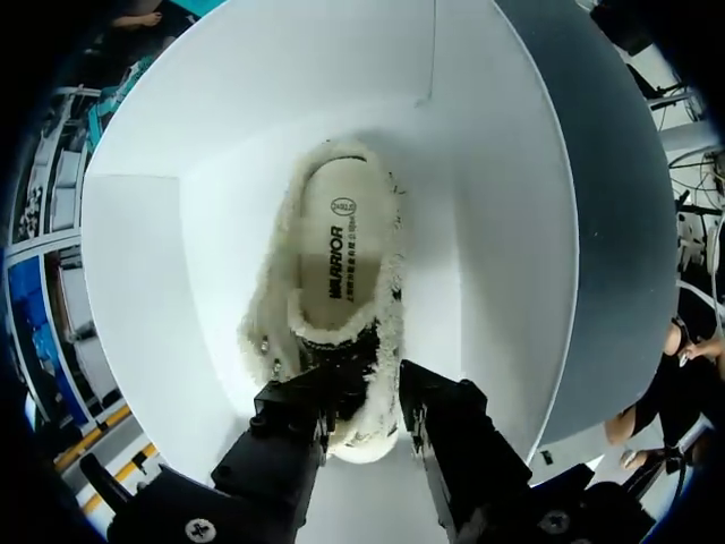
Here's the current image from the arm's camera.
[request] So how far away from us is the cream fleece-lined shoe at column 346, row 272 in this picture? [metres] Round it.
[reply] Somewhere near 0.16 m.
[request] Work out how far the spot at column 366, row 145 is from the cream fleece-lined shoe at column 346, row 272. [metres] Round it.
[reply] The distance is about 0.10 m.
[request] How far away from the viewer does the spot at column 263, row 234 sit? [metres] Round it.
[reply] Around 0.20 m.
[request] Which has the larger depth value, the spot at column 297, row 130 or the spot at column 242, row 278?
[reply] It would be the spot at column 242, row 278.
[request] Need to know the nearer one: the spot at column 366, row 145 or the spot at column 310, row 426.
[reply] The spot at column 310, row 426 is closer to the camera.
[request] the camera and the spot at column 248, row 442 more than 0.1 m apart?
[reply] no
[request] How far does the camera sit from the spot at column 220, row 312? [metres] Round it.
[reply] Approximately 0.23 m.
